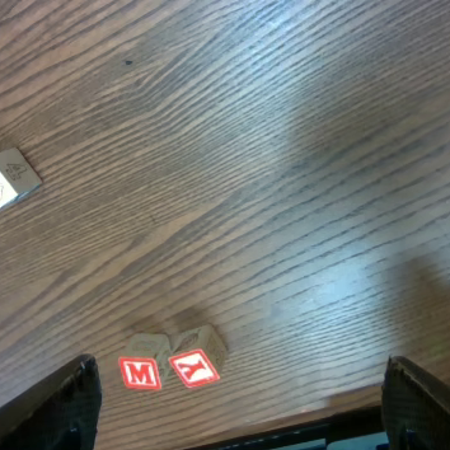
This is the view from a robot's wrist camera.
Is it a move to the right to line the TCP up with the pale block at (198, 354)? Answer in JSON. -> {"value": false}
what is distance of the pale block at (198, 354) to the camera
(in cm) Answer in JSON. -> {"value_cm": 29.9}
